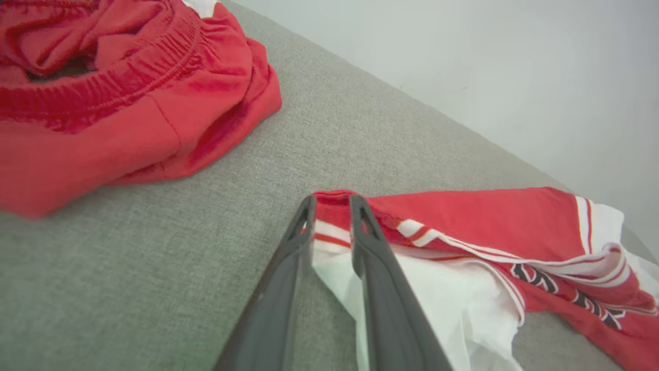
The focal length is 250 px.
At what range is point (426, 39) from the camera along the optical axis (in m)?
0.50

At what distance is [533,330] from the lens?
16.1 cm

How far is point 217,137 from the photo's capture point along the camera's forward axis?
140 mm

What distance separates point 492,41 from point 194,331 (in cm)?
62.9

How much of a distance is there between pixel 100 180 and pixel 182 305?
0.06m

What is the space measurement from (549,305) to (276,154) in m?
0.22

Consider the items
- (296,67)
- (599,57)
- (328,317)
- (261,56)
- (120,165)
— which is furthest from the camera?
(599,57)

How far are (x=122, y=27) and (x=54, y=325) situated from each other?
144mm

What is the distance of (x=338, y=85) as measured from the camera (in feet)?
0.86

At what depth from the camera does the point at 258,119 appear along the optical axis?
0.16m

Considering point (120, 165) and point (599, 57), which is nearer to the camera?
point (120, 165)

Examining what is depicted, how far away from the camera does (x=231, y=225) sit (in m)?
0.13

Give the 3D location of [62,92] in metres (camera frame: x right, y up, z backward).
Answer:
(-0.117, 0.038, -0.104)

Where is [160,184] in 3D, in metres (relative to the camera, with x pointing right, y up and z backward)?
(-0.084, -0.003, -0.124)

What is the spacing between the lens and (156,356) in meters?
0.09

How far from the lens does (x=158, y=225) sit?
4.47 inches

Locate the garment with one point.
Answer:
[489, 221]

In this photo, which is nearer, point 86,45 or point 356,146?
point 86,45
